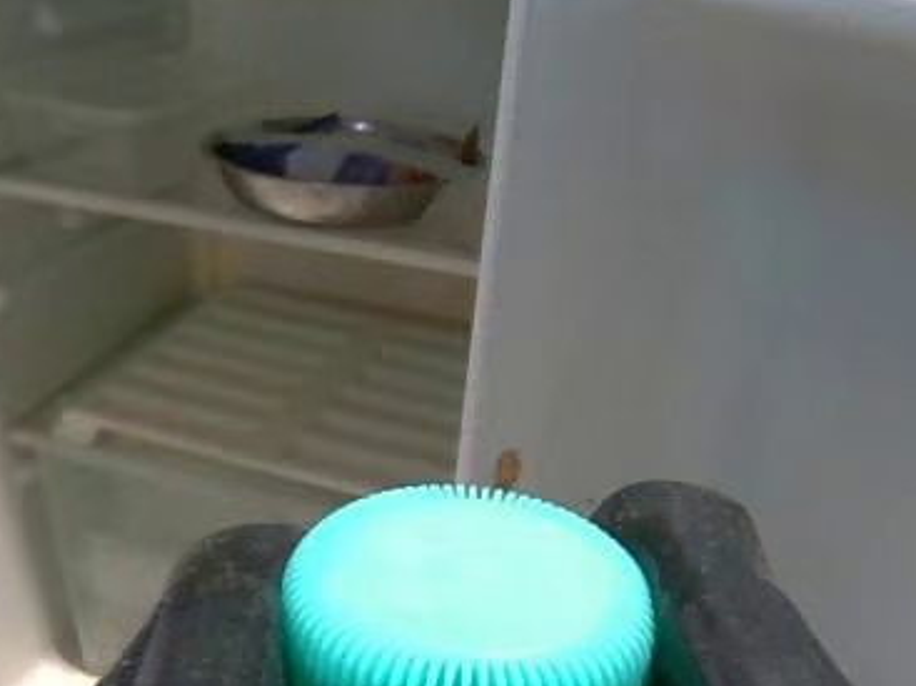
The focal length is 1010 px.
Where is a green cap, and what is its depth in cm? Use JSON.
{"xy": [467, 624], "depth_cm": 7.2}
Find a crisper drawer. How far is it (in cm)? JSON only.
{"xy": [123, 512], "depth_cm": 72.9}
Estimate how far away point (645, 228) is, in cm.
28.8
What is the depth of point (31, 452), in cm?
72.7
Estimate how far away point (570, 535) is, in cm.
8.3
